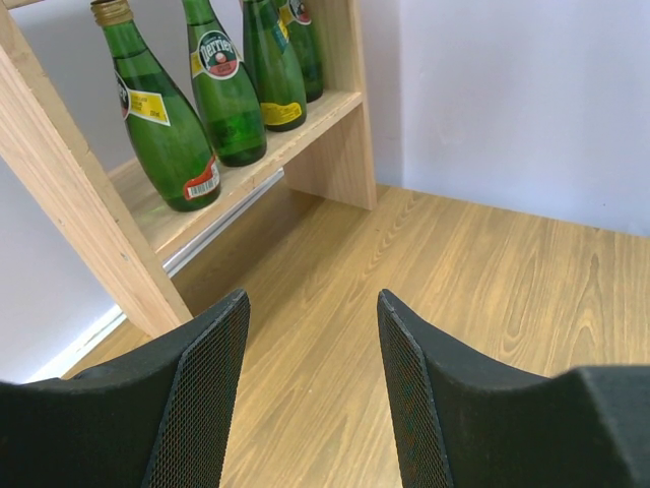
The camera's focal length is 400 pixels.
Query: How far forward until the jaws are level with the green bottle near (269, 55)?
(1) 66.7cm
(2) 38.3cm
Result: 2
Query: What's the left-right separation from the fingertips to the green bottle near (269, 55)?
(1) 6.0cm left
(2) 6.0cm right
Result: 1
